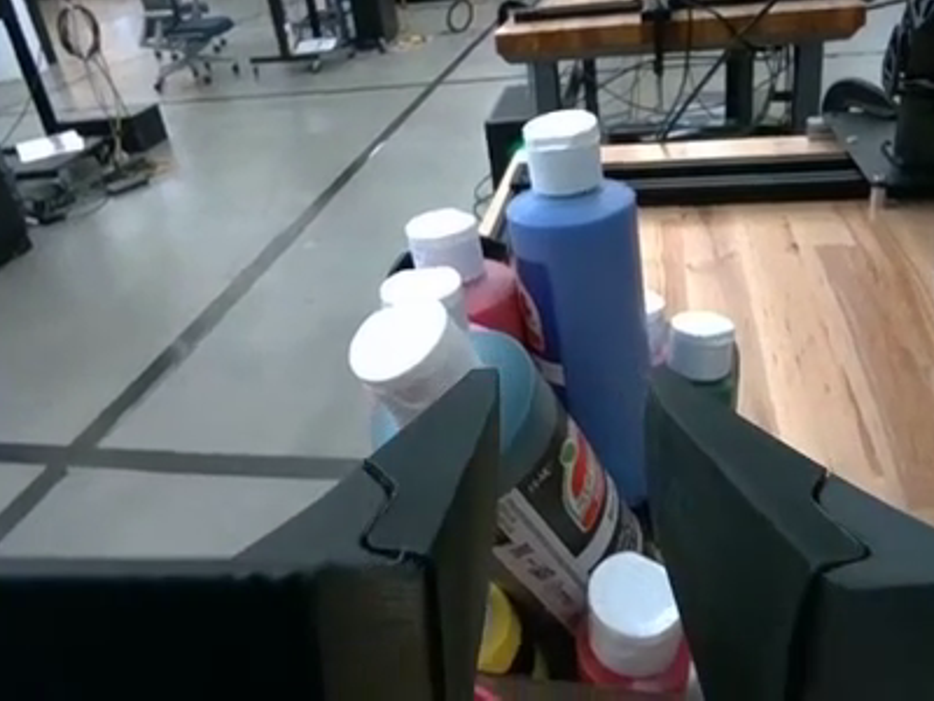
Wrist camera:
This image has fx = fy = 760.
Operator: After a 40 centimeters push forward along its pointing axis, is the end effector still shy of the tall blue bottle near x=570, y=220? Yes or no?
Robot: No.
